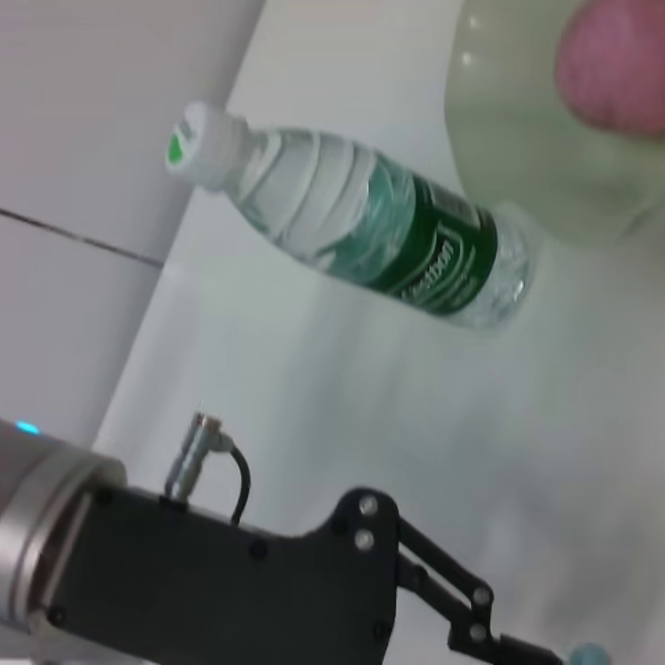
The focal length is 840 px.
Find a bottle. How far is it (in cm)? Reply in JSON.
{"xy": [344, 208], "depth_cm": 34.5}
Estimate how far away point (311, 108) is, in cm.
63.8
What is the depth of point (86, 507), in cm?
25.1
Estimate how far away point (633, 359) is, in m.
0.352
